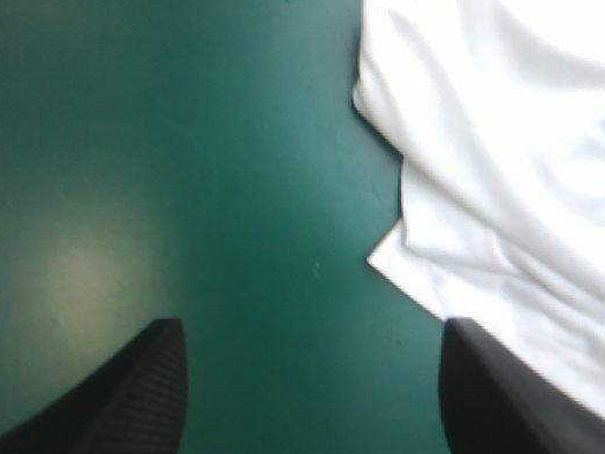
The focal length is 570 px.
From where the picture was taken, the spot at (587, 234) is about 0.273 m away.
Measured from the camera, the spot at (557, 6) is 0.274 m away.
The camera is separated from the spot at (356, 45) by 0.278 m.
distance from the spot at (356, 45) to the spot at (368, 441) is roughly 0.194 m
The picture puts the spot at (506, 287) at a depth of 0.274 m.
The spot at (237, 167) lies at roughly 0.278 m from the camera.
